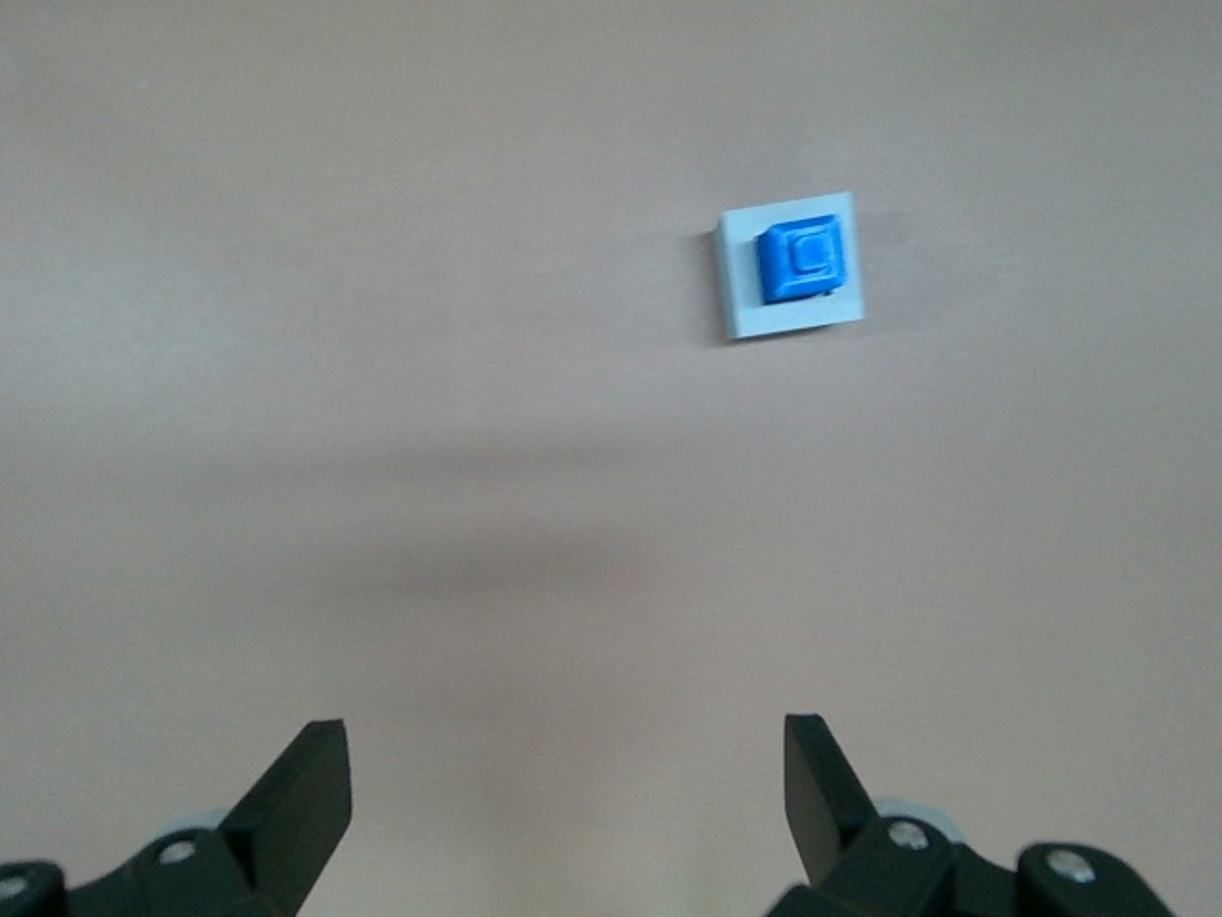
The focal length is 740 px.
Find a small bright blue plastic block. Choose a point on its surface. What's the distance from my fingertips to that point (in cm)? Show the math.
Where the fingertips would meet: pixel (573, 712), depth ≈ 15.5 cm
Small bright blue plastic block: pixel (791, 276), depth ≈ 48.9 cm
Ahead = object depth − fingertip depth = 48.9 − 15.5 = 33.4 cm
Right of the fingertips ≈ 12.4 cm
Down from the fingertips ≈ -17.5 cm
Total distance = √(ahead² + right² + down²) = √(33.4² + 12.4² + (-17.5)²) = 39.7 cm
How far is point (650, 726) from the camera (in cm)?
65.1
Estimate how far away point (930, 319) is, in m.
0.598
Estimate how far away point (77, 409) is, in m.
0.642
